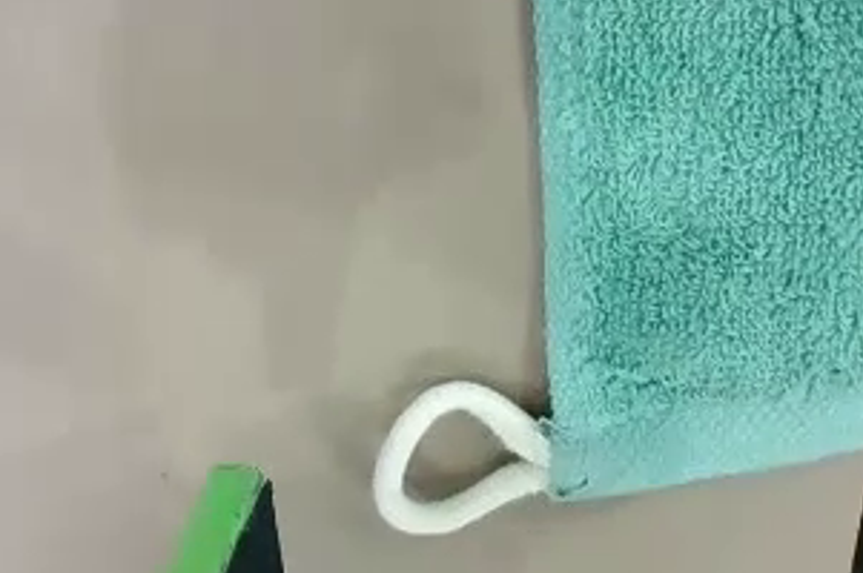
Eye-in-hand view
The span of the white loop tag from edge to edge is 2.9 centimetres.
